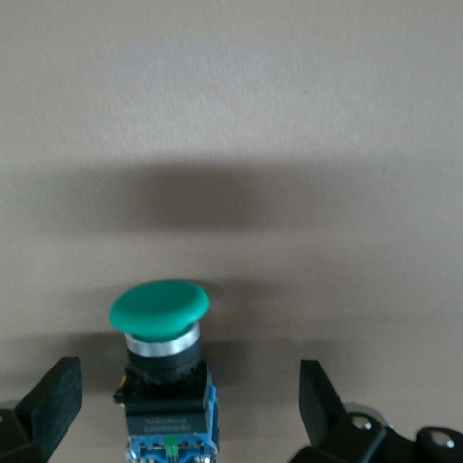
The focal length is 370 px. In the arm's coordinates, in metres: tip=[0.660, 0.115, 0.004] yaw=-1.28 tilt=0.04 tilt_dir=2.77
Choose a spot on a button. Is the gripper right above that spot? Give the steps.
Button: at (160, 362)
Where the gripper would land: (193, 368)
Gap right in the image ≈ -0.010 m
Gap up in the image ≈ 0.015 m
Image right, in the arm's axes = (cos(yaw), sin(yaw)) = (cos(-1.28), sin(-1.28)) = (0.287, -0.958)
Image up, in the arm's axes = (-sin(yaw), cos(yaw)) = (0.958, 0.287)
Move = gap right · image right + gap up · image up = -0.010 · (0.287, -0.958) + 0.015 · (0.958, 0.287) = (0.011, 0.014) m
Target = tip + move = (0.660, 0.115) + (0.011, 0.014) = (0.671, 0.129) m
Distance to move = √(0.011² + 0.014²) = 0.018 m
Lined up (within 0.02 m)? 0.018 < 0.02, so yes
